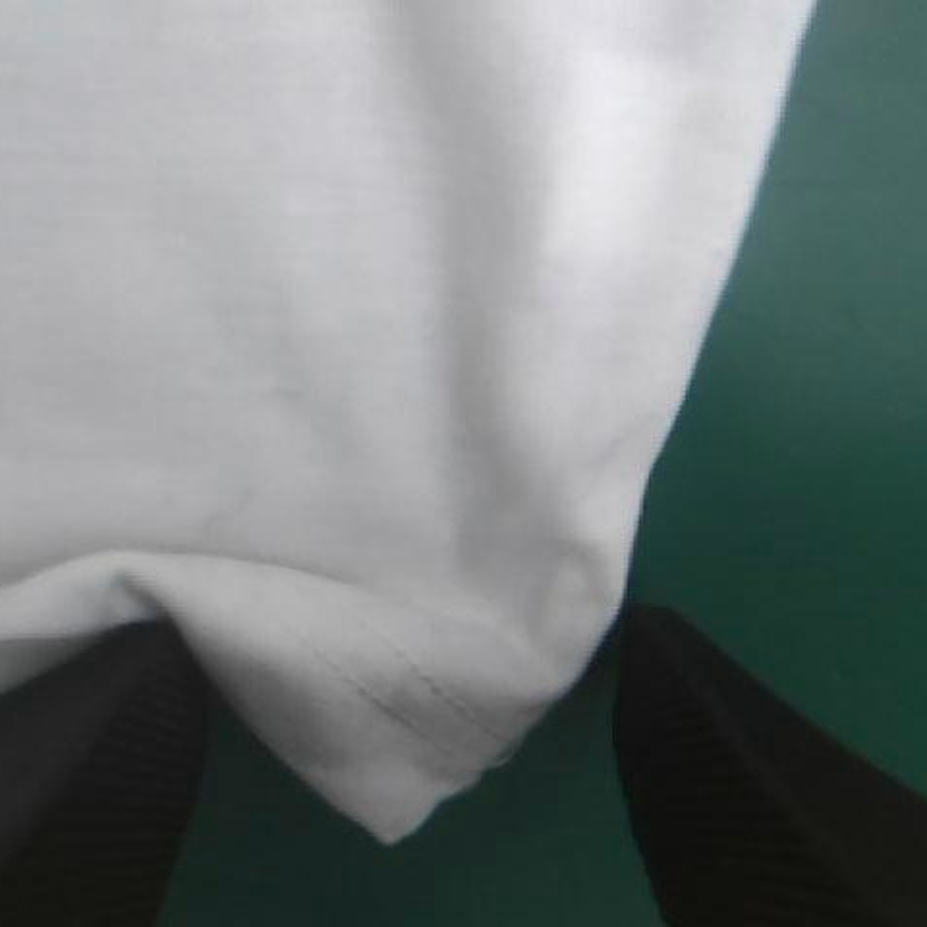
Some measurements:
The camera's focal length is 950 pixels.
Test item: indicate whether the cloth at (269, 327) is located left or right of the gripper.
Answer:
Left
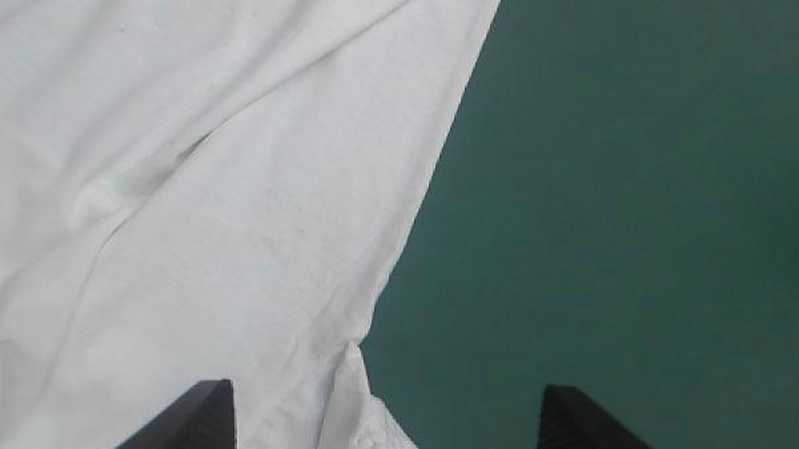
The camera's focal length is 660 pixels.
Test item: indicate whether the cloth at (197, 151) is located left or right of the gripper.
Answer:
Left
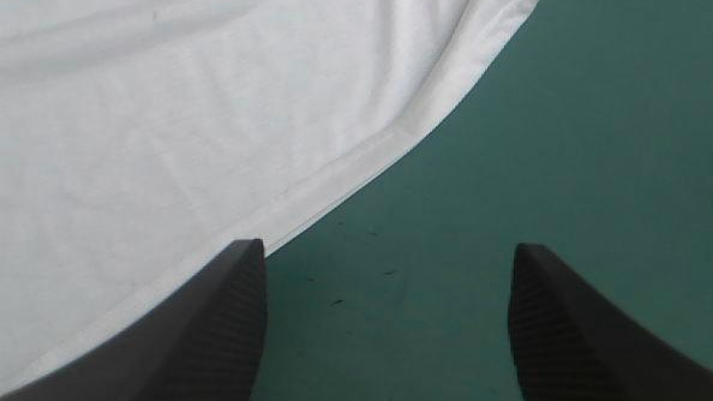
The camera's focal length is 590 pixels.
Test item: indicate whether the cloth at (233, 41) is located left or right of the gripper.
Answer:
Left
